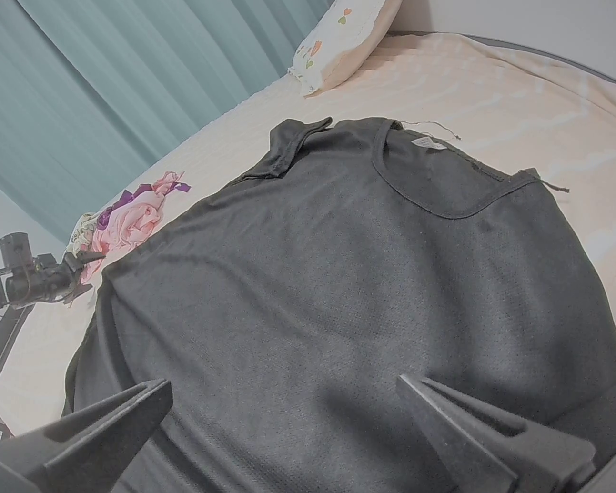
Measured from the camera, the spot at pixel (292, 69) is 0.907 m away.
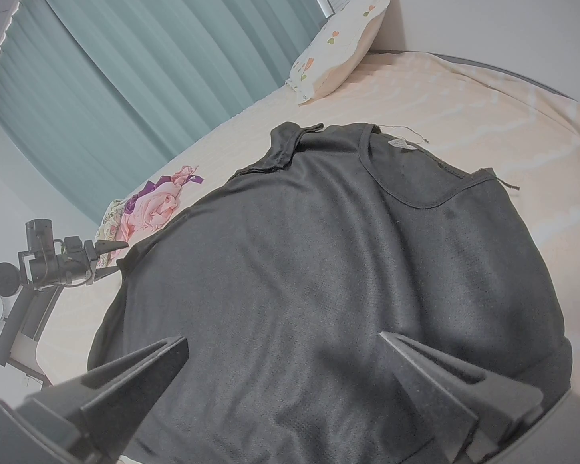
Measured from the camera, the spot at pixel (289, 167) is 0.324 m away.
